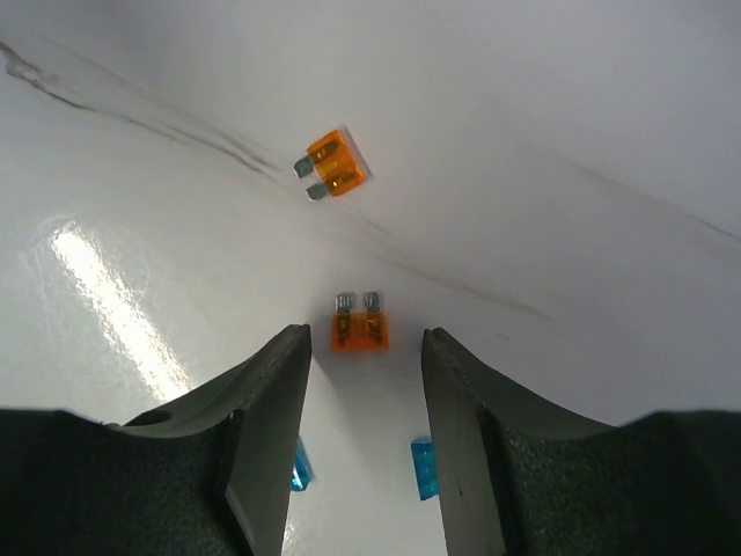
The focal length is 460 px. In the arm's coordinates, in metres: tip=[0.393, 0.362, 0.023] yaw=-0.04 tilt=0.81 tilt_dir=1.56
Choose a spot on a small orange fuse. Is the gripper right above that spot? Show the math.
Small orange fuse: pixel (356, 330)
Spot straight below the gripper: (357, 334)
Error right in the image ≈ 0.000 m
Error up in the image ≈ 0.001 m
Image right, in the arm's axes = (cos(yaw), sin(yaw)) = (cos(-0.04), sin(-0.04)) = (0.999, -0.040)
Image up, in the arm's axes = (-sin(yaw), cos(yaw)) = (0.040, 0.999)
Move = error right * image right + error up * image up = 0.000 * (0.999, -0.040) + 0.001 * (0.040, 0.999) = (0.000, 0.001) m
New position = tip + move = (0.393, 0.362) + (0.000, 0.001) = (0.393, 0.363) m
Length of the move = sqrt(0.000^2 + 0.001^2) = 0.001 m
Lined up (within 0.02 m)? 0.001 < 0.02, so yes
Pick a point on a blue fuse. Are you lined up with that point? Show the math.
Blue fuse: pixel (423, 456)
Spot straight below the gripper: (357, 334)
Error right in the image ≈ 0.022 m
Error up in the image ≈ -0.043 m
Image right, in the arm's axes = (cos(yaw), sin(yaw)) = (cos(-0.04), sin(-0.04)) = (0.999, -0.040)
Image up, in the arm's axes = (-sin(yaw), cos(yaw)) = (0.040, 0.999)
Move = error right * image right + error up * image up = 0.022 * (0.999, -0.040) + (-0.043) * (0.040, 0.999) = (0.020, -0.044) m
New position = tip + move = (0.393, 0.362) + (0.020, -0.044) = (0.413, 0.318) m
Length of the move = sqrt(0.020^2 + (-0.044)^2) = 0.048 m
Lined up (within 0.02 m)? 0.048 >= 0.02, so no
